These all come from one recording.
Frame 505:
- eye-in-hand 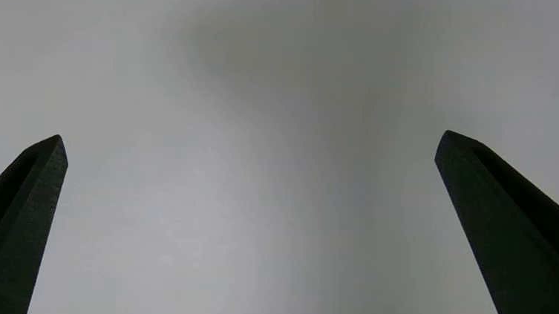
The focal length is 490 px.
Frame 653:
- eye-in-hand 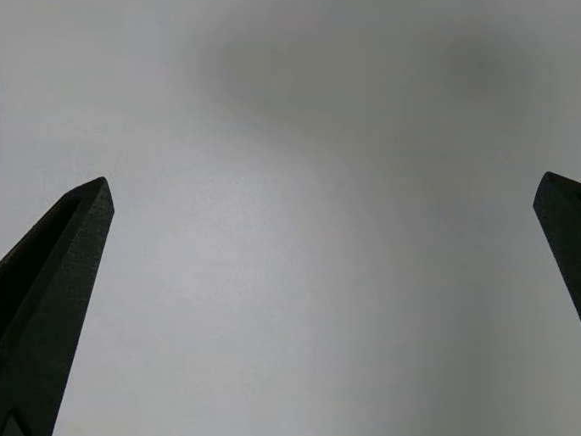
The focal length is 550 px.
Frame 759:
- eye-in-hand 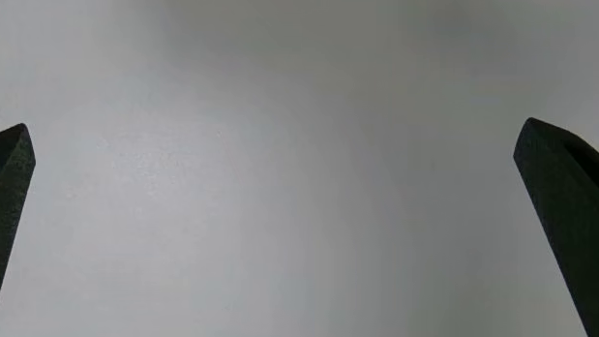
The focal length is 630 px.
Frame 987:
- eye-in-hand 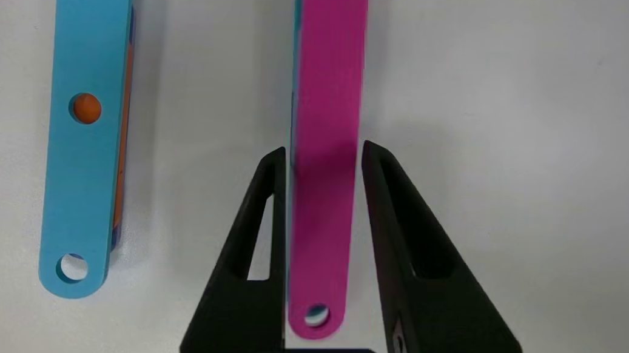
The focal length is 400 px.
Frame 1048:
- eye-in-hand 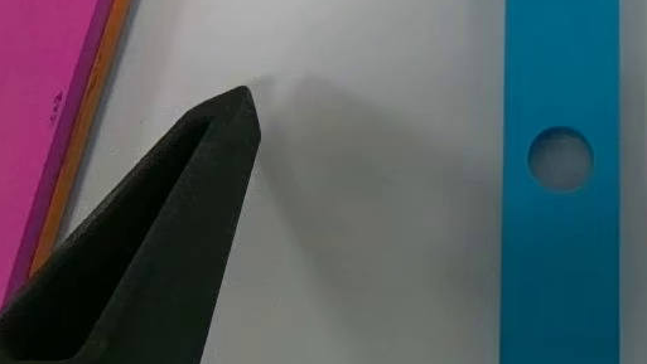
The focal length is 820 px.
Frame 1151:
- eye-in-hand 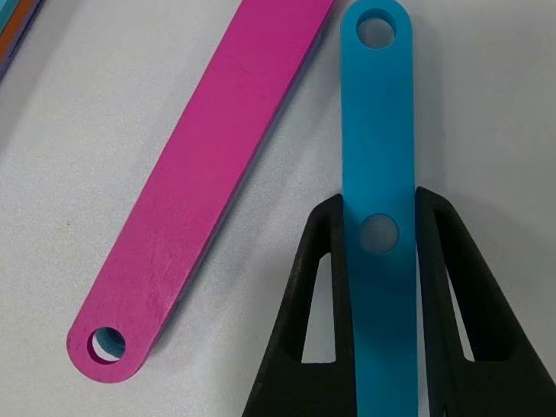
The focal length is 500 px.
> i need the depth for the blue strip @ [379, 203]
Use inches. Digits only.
4.8
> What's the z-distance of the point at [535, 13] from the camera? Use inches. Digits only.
5.0
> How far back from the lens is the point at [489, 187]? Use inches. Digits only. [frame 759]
10.6
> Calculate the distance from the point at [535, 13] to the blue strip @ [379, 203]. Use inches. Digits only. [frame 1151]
2.6
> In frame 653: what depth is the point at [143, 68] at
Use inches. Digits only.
9.3
